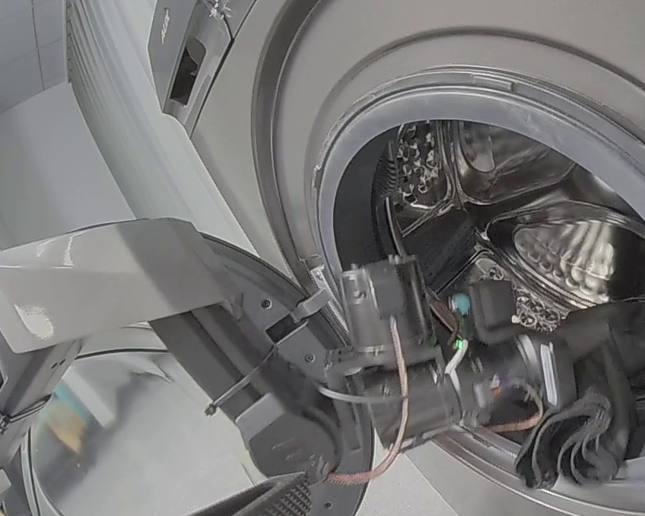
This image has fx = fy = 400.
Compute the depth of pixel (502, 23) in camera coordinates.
13.1 cm.
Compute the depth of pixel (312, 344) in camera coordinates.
38.4 cm.
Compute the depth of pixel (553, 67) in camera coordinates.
12.4 cm.
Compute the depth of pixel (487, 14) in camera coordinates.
13.4 cm.
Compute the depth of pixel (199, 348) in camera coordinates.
24.7 cm.
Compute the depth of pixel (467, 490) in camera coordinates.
45.6 cm.
